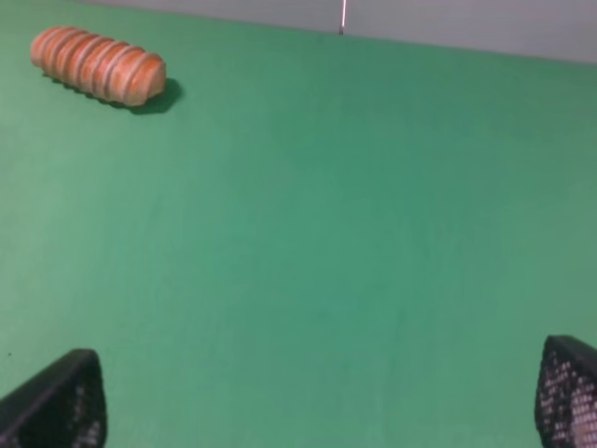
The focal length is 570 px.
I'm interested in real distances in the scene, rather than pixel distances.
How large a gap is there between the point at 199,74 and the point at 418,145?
0.243 meters

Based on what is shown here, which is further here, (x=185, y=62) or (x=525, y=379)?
(x=185, y=62)

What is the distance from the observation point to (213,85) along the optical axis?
591 mm

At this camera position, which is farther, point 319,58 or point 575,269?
point 319,58

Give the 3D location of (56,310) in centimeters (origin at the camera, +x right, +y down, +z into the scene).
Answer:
(-17.8, 6.2, 41.7)

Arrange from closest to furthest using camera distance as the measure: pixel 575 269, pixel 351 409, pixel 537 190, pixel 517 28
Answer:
1. pixel 351 409
2. pixel 575 269
3. pixel 537 190
4. pixel 517 28

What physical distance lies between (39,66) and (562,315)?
20.94 inches

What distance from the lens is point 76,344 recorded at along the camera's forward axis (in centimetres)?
39.9

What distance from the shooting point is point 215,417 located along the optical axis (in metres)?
0.369

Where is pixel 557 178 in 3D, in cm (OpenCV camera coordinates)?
(23.0, -4.1, 51.3)

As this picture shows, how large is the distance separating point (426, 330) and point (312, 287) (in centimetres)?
8.9

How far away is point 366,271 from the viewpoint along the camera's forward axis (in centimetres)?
44.3

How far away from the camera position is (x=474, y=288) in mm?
434

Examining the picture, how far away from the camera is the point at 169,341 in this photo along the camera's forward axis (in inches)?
15.86

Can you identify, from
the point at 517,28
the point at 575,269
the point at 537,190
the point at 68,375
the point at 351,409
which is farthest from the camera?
the point at 517,28

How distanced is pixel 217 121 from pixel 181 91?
0.200 ft

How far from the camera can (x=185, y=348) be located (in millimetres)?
399

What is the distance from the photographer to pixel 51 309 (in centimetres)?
41.7

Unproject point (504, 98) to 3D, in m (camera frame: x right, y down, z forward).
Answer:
(0.208, -0.129, 0.585)

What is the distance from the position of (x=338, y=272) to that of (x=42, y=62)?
1.210 ft

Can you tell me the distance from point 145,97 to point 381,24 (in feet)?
0.876

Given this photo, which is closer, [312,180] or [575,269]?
[575,269]

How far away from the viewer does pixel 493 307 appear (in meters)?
0.424
